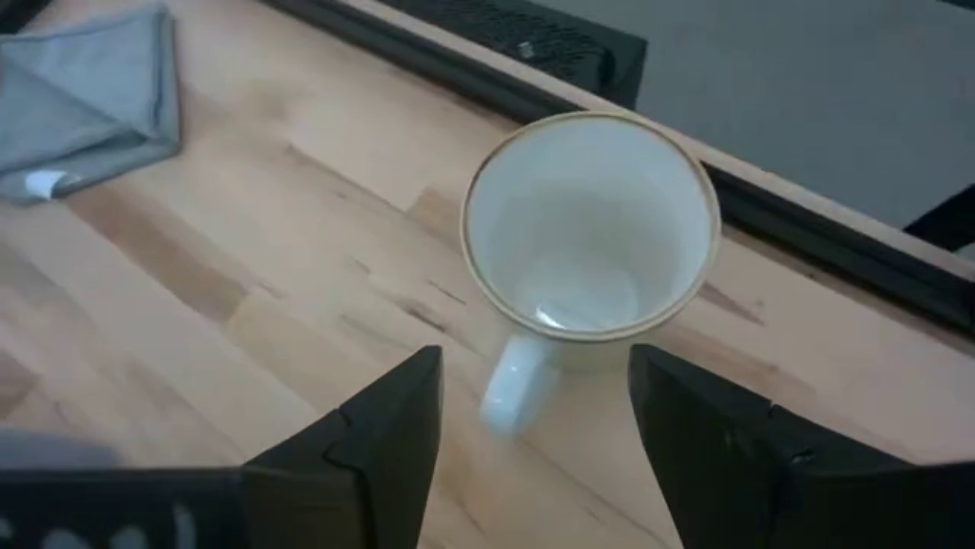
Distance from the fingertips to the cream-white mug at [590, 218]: 10.8 cm.
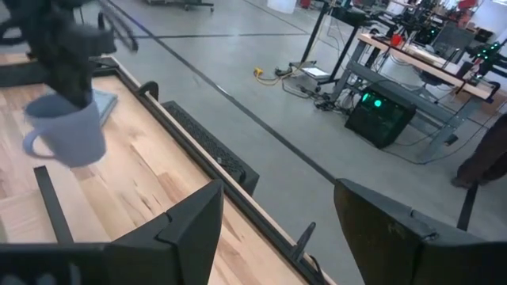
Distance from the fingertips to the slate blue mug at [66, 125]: 36.8 cm.
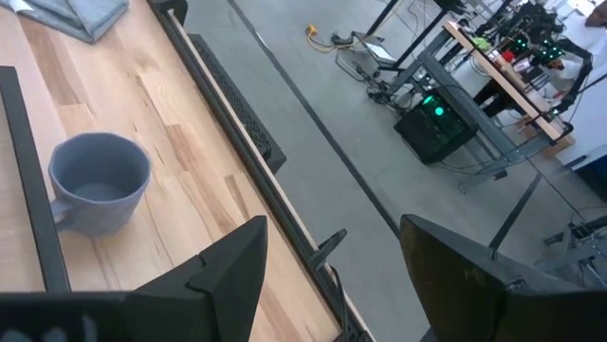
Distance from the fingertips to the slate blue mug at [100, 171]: 35.3 cm.
